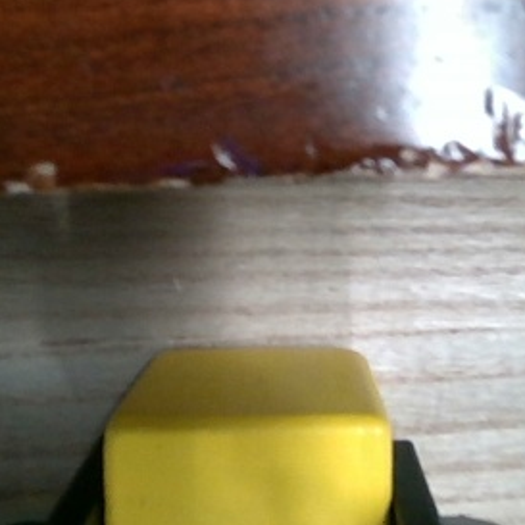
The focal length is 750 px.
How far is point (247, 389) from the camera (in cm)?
14.8
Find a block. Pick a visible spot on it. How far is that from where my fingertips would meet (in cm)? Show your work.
Where the fingertips would meet: pixel (261, 479), depth ≈ 16.4 cm
Block: pixel (249, 456), depth ≈ 12.9 cm
Ahead = object depth - fingertip depth = 12.9 - 16.4 = -3.5 cm
Right of the fingertips ≈ 0.0 cm
Down from the fingertips ≈ -1.7 cm
Total distance = √(ahead² + right² + down²) = √((-3.5)² + 0.0² + (-1.7)²) = 3.9 cm
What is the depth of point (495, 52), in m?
0.094
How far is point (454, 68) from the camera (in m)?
0.094
